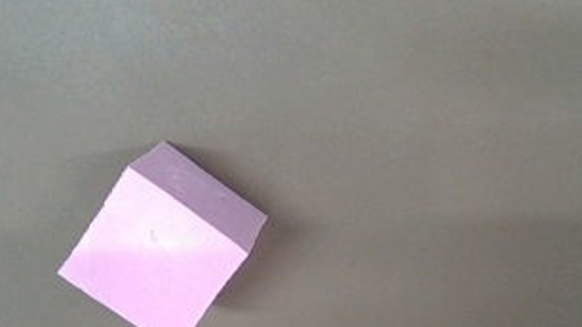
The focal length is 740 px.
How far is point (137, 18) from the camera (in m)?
0.339
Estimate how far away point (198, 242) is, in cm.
31.4
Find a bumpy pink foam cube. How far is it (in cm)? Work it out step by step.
Position in the image: (172, 232)
Edge pixels: (116, 312), (211, 176)
Size in the image = sqrt((211 - 116)^2 + (312 - 176)^2) = 166 px
True size ≈ 7.7 cm
Distance = focal length * true size / size in the image = 740 * 7.7 / 166 = 34.3 cm
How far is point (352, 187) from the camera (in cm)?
36.8
